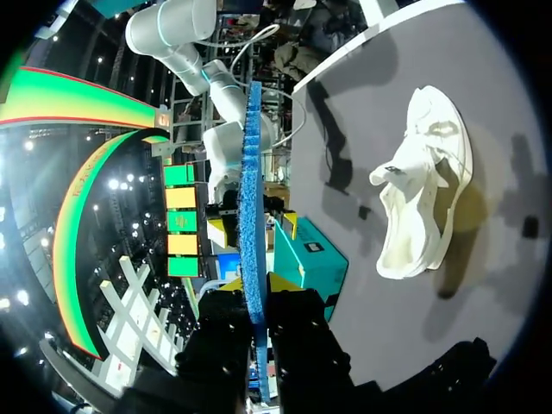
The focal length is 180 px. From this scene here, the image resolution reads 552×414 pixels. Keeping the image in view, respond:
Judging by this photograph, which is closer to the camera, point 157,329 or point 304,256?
point 304,256

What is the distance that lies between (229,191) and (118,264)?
649.0 centimetres

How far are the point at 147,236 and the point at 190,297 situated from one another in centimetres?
326.2

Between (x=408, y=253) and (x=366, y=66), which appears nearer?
(x=408, y=253)

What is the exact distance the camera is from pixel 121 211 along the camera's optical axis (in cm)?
455.1

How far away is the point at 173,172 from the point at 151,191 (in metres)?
1.204

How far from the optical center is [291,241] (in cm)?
60.1

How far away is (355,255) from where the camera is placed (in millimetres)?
444

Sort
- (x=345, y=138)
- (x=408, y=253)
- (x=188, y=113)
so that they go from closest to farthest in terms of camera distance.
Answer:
1. (x=408, y=253)
2. (x=345, y=138)
3. (x=188, y=113)

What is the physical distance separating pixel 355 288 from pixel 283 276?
46.8 cm

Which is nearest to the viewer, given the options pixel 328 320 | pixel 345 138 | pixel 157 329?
pixel 345 138

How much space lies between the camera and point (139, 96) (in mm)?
4282

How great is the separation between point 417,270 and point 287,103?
2.658 meters

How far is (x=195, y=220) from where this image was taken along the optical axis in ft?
22.507

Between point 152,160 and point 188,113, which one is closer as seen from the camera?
point 188,113

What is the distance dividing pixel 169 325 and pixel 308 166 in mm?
8731

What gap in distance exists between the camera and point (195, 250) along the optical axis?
22.604 ft

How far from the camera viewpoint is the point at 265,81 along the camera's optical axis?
2216 mm

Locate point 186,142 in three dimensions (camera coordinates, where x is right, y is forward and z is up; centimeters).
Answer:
(-101.9, 202.5, 78.0)

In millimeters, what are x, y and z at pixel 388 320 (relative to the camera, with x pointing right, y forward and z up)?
(272, 284, -261)

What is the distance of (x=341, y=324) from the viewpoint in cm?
47.1

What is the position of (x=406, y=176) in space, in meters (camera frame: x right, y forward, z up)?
(0.134, 0.139, 0.028)

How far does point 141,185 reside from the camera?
18.031 ft
